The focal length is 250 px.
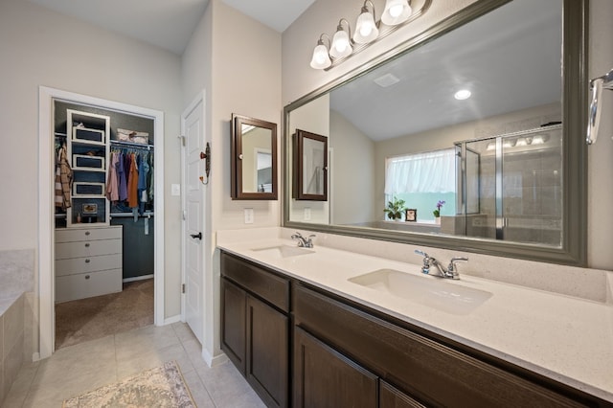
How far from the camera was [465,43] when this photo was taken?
113 centimetres

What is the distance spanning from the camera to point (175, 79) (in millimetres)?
2607

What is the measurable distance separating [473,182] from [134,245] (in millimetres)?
4355

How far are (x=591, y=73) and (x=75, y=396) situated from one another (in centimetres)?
295

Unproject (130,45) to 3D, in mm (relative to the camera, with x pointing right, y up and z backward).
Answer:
(-1645, 1484, -2352)

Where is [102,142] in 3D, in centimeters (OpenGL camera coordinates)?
(-271, 82, -334)

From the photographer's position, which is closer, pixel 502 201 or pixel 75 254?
pixel 502 201

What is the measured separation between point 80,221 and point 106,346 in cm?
200

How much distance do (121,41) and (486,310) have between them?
3.27 meters

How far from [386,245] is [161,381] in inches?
68.0

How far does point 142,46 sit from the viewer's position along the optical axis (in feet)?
7.91

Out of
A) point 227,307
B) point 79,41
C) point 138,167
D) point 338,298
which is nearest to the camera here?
point 338,298

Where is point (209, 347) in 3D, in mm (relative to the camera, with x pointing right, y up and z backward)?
(-739, -1088, -1909)

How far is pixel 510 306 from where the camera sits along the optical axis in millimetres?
779

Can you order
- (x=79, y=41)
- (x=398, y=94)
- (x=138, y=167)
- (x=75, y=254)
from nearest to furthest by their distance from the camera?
(x=398, y=94), (x=79, y=41), (x=75, y=254), (x=138, y=167)

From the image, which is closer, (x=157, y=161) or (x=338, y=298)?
(x=338, y=298)

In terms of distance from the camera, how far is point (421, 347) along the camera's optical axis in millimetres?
704

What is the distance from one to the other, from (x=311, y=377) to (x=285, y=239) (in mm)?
1175

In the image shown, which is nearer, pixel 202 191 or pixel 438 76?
pixel 438 76

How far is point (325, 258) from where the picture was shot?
4.83ft

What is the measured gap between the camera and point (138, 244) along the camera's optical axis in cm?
384

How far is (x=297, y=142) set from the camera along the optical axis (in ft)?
6.80

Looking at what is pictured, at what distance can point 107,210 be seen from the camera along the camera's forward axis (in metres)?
3.40
